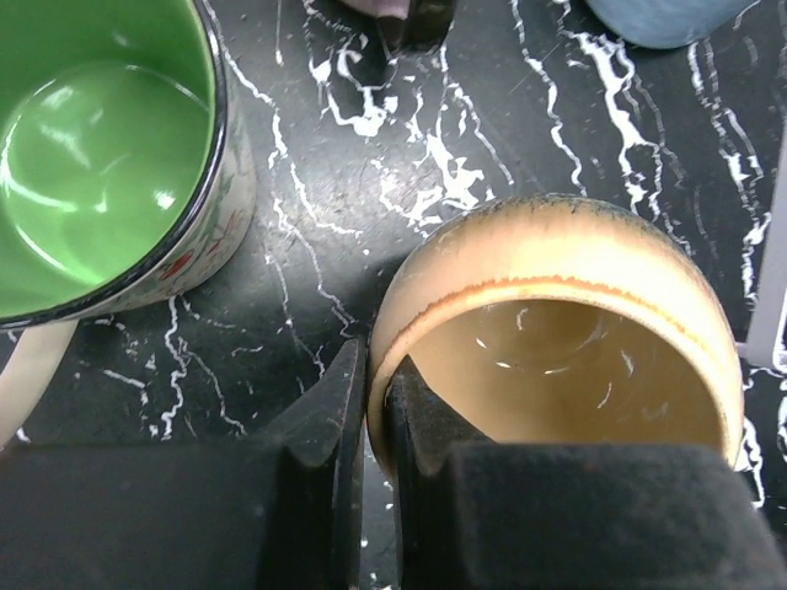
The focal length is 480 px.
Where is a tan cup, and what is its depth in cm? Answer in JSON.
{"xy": [550, 314], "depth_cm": 17.7}
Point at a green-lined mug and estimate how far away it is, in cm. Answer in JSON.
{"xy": [129, 177], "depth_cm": 19.9}
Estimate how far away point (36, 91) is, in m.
0.18
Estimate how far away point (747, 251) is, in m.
0.27
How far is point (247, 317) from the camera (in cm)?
21.5
